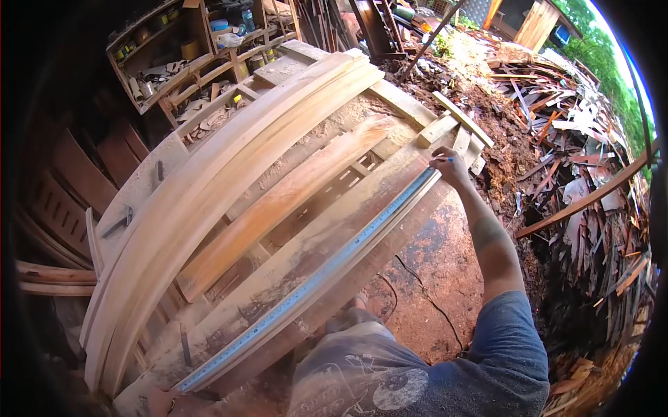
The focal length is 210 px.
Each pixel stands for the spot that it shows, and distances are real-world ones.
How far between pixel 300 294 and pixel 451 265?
141.0 centimetres

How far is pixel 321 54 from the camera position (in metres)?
0.903

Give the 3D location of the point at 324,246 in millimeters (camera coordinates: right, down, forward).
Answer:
(-42, 84, 560)

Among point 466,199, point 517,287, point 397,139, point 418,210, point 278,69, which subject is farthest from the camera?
point 278,69

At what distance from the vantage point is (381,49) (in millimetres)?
2111

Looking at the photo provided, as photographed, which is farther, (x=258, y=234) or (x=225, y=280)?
(x=225, y=280)

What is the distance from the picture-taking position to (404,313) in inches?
50.34

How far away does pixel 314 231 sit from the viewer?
57.9 cm

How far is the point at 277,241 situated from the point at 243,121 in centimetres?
54.9

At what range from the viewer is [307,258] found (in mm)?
546

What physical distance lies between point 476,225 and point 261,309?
1.787 feet

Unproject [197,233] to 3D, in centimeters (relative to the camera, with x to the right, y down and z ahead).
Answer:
(-40.3, 5.1, 50.4)

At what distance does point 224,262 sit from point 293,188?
0.291m

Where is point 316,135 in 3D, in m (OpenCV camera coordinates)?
(-0.084, -0.289, 0.740)

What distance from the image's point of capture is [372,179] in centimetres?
64.2

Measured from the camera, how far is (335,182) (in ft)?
3.496

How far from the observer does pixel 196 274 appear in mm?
488

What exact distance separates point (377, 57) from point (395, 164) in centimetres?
215.9

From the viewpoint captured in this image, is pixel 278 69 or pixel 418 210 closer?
pixel 418 210

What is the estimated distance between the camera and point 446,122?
0.723 metres

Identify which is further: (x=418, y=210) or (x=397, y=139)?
(x=397, y=139)

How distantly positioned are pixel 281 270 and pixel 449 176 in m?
0.482

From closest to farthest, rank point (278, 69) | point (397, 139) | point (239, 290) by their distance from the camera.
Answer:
point (239, 290) → point (397, 139) → point (278, 69)
